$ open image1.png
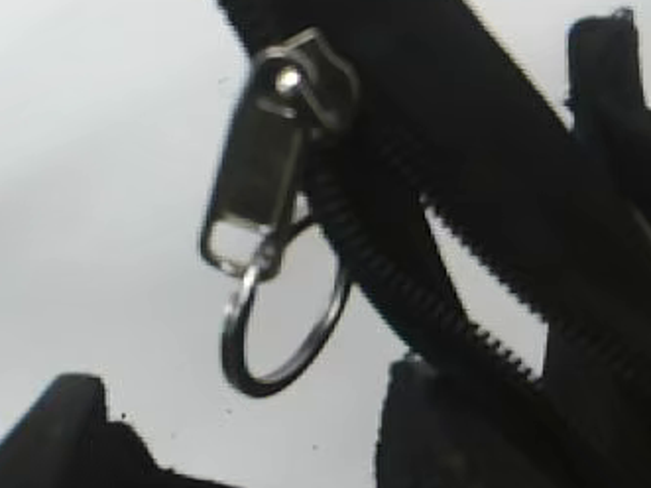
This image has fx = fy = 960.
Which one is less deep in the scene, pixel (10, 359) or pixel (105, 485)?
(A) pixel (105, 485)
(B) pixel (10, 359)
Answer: A
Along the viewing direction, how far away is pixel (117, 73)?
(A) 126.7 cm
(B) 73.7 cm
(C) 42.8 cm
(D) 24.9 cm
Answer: C
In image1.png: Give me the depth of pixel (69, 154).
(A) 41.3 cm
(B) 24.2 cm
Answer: A
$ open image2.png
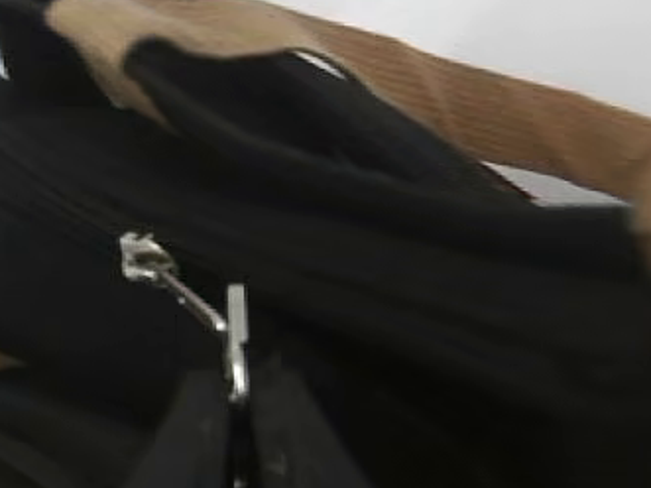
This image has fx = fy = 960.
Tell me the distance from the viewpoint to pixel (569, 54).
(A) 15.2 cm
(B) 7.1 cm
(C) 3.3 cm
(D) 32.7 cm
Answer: D
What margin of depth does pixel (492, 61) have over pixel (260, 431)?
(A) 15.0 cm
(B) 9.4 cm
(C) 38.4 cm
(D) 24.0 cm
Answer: D
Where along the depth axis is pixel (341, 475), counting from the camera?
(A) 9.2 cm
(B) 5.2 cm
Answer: A
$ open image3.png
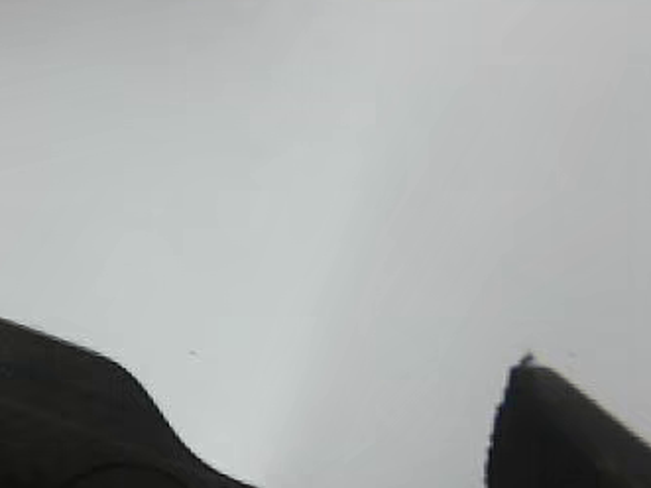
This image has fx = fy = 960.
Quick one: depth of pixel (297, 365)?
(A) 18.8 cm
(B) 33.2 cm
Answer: B
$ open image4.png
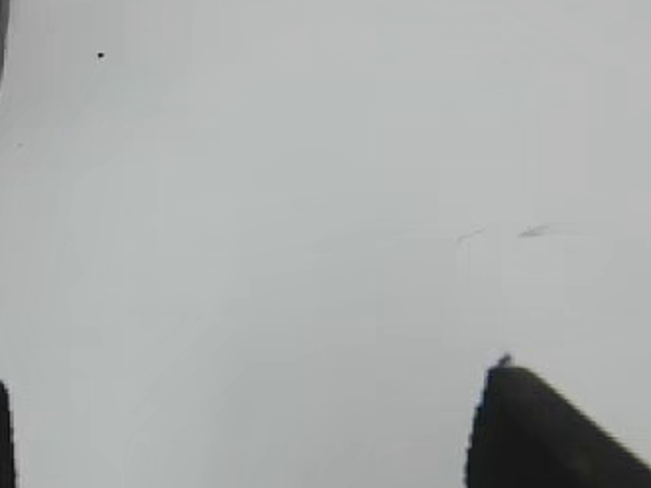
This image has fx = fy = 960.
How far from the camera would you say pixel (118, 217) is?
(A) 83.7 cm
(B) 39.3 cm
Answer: B
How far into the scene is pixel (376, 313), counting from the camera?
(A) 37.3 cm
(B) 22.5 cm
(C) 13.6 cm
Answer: A
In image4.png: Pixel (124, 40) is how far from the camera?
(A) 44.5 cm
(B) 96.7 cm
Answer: A
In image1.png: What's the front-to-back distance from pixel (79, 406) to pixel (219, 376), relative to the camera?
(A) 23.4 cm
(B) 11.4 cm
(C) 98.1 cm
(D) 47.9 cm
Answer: A
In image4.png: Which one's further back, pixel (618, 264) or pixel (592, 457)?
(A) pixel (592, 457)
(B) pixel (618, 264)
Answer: B
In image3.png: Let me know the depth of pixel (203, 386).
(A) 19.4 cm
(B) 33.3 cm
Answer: B
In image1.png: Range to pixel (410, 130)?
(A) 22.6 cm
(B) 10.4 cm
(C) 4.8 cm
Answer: B
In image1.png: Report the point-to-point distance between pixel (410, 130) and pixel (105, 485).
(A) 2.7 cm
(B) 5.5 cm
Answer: B
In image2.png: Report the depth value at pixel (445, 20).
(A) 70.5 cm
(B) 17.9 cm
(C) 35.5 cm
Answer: C
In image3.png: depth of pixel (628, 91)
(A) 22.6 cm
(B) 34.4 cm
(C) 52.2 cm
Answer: B
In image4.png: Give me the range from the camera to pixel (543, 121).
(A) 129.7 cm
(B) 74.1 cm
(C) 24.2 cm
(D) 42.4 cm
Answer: D
